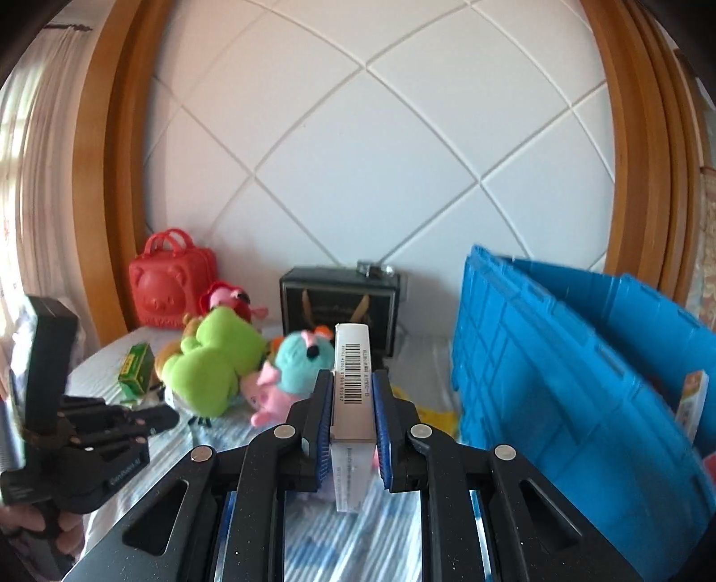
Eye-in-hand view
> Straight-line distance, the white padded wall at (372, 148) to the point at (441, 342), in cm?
Approx. 52 cm.
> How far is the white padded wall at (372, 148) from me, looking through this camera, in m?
Approx. 0.58 m.
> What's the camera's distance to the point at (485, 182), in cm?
Approx. 57 cm.
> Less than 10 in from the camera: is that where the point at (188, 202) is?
No.
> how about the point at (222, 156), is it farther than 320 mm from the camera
Yes.
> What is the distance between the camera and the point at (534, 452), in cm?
Approx. 15 cm.
